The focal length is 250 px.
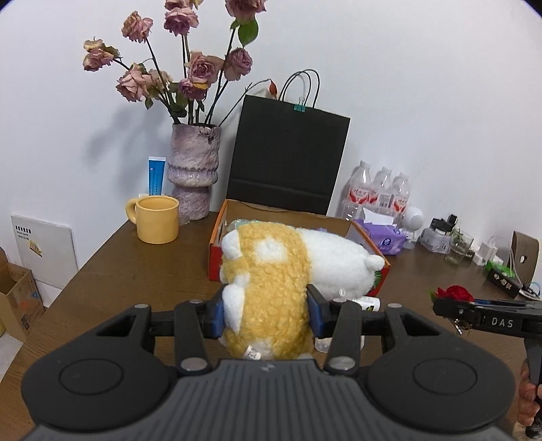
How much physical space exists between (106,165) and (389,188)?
0.887m

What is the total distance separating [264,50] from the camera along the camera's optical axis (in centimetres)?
56.4

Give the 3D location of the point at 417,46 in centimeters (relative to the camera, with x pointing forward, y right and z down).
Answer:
(54.7, 47.3, -57.8)

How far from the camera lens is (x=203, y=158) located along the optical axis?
56.8 cm

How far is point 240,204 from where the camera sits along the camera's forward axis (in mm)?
605

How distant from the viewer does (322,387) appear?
5.0 cm

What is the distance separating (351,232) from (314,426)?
624mm

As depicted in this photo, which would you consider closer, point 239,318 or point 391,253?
point 239,318

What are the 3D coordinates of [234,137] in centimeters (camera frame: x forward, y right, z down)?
(65.7, -9.4, -24.7)

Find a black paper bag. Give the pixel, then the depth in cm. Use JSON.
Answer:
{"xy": [288, 153], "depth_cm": 57.1}

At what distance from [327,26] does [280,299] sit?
0.749 metres

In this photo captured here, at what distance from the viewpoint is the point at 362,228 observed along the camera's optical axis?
0.645 meters

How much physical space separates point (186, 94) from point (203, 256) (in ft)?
1.077

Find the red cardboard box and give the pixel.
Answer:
(217, 251)

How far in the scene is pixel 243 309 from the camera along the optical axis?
0.386 ft

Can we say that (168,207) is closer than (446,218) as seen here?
Yes

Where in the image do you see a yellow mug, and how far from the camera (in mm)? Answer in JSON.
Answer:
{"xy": [157, 224], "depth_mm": 478}

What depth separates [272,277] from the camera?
132 millimetres

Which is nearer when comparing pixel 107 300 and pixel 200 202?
pixel 107 300

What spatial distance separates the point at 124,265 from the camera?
0.406 meters
